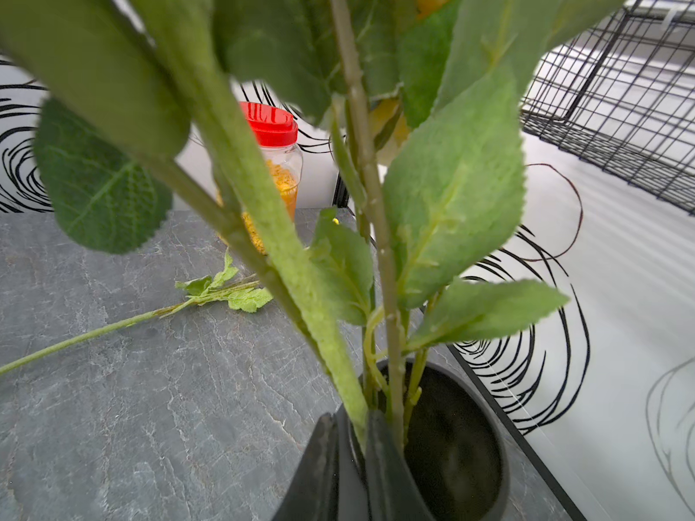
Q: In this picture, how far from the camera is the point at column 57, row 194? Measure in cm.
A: 6.4 centimetres.
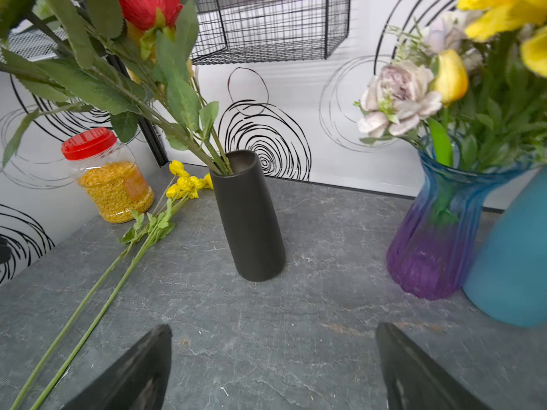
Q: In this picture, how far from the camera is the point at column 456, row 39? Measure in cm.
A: 22.7 centimetres.
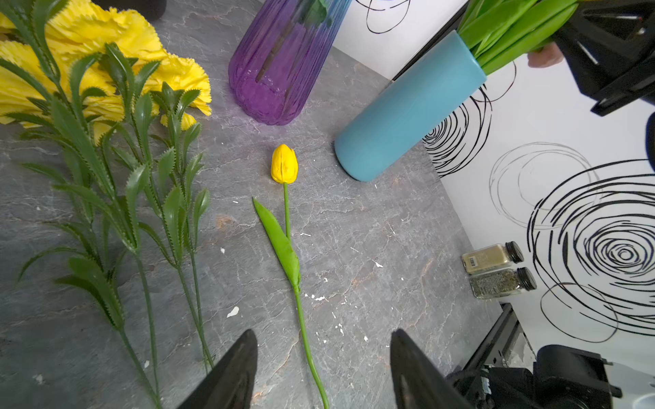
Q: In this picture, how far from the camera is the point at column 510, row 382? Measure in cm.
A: 35.7 centimetres.
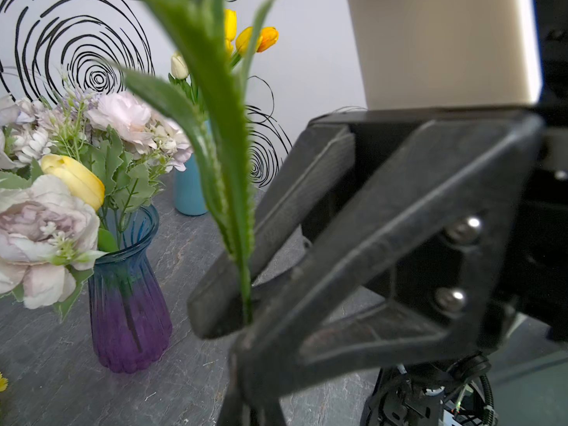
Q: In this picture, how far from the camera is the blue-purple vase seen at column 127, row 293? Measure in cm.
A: 27.7 centimetres.
